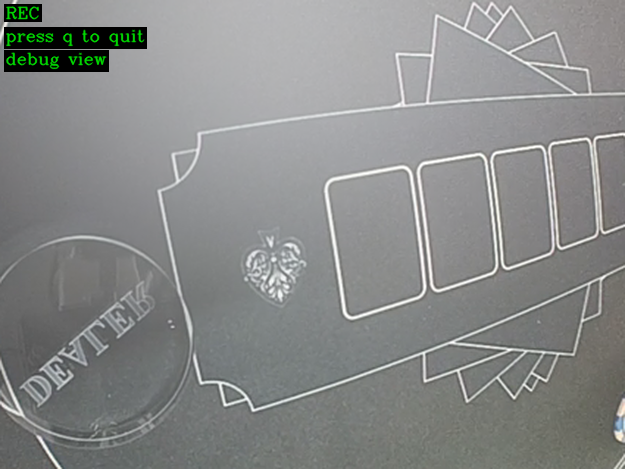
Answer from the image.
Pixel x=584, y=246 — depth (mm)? 207
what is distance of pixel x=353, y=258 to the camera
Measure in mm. 159
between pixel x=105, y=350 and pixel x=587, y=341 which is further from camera pixel x=587, y=341
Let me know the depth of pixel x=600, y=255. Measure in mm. 213
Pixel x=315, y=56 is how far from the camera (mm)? 149
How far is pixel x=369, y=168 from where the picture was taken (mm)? 159
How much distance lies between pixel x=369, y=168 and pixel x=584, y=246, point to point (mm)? 120
